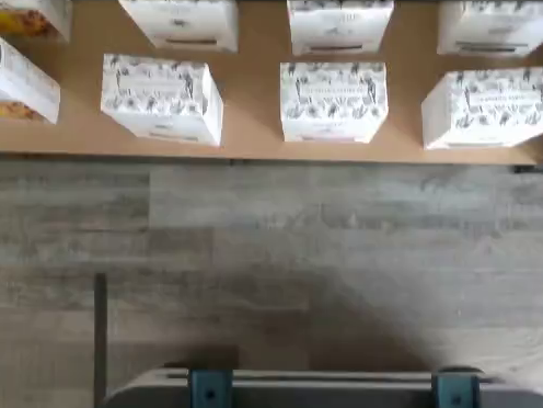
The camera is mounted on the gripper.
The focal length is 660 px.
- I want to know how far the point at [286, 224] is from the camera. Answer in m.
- Around 1.001m.
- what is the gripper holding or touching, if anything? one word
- Nothing
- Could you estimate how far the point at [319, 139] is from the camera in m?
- I'd say 0.899m.
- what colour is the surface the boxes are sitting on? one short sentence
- It's tan.
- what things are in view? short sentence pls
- Several patterned boxes on a flat surface, a plank-look floor, a thin dark strip and part of the gripper.
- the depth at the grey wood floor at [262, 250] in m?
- Its depth is about 1.000m.
